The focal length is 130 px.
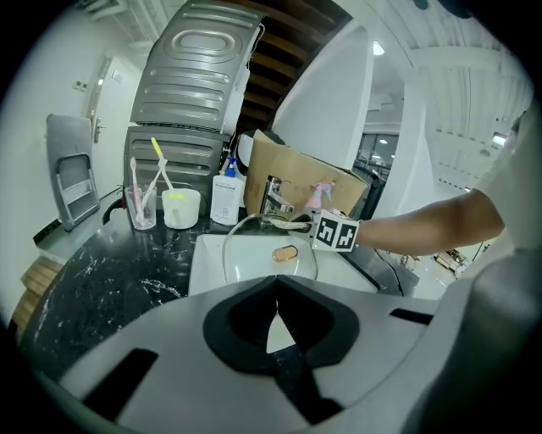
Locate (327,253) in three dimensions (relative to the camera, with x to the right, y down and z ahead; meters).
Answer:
(0.192, 0.145, 0.423)

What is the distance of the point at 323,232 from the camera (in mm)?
266

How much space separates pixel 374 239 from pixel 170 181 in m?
0.825

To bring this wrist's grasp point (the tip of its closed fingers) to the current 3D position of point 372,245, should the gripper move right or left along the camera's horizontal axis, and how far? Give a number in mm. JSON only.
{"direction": "right", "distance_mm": 241}

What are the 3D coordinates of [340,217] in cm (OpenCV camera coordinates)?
(13.9, 0.9, 24.5)

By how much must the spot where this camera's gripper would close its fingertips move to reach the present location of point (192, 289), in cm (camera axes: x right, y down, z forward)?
(-14.3, 7.5, 6.5)

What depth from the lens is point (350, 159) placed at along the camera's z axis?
83.2 centimetres

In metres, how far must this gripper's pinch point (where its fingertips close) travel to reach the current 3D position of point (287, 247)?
0.223

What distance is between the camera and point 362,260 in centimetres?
38.4

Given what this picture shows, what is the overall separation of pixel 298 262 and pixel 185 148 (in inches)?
27.02

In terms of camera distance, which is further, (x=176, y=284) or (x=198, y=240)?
(x=198, y=240)

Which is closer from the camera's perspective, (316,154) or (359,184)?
(359,184)

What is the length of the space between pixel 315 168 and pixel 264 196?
9.06 inches

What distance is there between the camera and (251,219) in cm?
45.3

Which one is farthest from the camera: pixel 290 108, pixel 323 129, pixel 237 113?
pixel 290 108

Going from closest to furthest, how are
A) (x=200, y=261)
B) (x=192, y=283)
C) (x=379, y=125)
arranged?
(x=192, y=283)
(x=200, y=261)
(x=379, y=125)

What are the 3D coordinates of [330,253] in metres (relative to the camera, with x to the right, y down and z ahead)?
(0.206, 0.143, 0.424)

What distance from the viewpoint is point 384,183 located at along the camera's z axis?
1286 mm

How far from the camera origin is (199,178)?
57.7 cm

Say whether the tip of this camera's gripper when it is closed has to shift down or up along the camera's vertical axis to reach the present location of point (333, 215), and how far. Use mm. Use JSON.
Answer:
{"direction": "up", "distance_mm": 48}

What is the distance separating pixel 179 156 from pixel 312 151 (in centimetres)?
110.7

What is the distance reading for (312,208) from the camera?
1.113ft

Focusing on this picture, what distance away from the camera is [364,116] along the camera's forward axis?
711 mm

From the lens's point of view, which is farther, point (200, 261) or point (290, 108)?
point (290, 108)

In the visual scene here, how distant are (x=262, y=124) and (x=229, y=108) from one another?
1.890 meters

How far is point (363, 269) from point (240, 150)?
1.403 meters

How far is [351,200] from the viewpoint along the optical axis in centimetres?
64.3
